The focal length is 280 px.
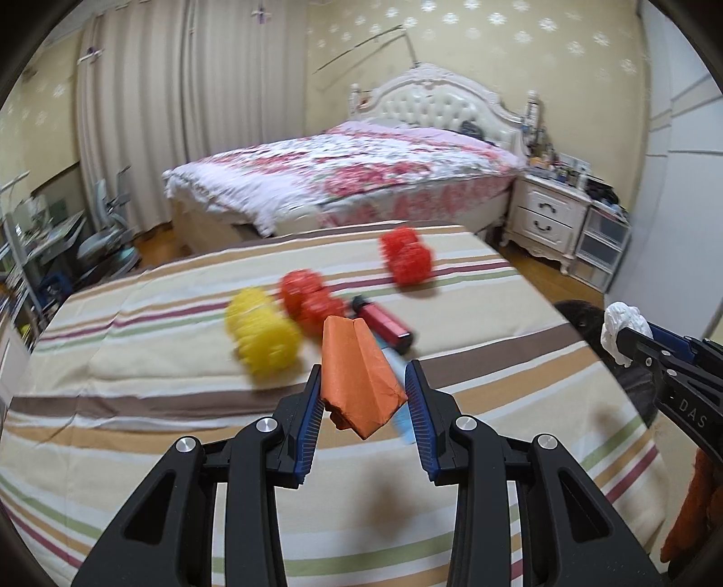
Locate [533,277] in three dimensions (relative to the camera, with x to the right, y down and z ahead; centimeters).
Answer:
(104.8, -16.1, 149.9)

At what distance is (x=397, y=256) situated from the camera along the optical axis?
0.296m

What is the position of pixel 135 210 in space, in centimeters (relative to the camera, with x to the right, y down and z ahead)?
(-215.0, -87.0, 180.5)

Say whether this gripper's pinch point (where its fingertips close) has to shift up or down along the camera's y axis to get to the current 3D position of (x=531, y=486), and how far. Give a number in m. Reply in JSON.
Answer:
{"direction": "down", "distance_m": 0.016}

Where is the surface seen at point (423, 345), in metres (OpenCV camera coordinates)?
(0.051, 0.038, 0.241)

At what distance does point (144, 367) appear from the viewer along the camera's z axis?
0.206 meters

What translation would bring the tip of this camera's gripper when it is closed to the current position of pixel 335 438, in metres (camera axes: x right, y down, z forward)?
(-0.021, 0.058, 0.044)

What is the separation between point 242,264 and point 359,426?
325 mm

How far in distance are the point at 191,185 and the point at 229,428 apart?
1164 millimetres

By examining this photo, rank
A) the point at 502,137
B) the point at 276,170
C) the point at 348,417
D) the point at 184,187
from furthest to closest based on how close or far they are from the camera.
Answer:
1. the point at 502,137
2. the point at 184,187
3. the point at 276,170
4. the point at 348,417

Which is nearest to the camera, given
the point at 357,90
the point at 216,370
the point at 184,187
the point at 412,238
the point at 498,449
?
the point at 498,449

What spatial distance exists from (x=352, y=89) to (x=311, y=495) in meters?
3.254

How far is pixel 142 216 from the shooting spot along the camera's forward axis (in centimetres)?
189.6

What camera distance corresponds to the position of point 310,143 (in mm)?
1535

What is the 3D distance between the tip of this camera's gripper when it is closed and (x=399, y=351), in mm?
101

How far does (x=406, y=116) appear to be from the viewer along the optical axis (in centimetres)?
209.0

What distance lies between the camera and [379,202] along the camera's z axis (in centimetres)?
70.6

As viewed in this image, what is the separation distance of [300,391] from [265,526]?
168 millimetres

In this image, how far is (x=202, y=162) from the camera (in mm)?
1206

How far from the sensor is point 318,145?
137.4 centimetres

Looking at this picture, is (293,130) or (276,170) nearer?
(276,170)

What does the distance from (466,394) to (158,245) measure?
8.580 ft

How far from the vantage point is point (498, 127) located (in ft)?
5.393

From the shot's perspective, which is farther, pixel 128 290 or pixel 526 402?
pixel 128 290

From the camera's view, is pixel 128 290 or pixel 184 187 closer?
pixel 128 290

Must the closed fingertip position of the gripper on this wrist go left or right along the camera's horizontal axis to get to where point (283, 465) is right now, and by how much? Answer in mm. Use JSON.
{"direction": "left", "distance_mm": 22}

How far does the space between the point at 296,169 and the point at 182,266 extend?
55.5 centimetres
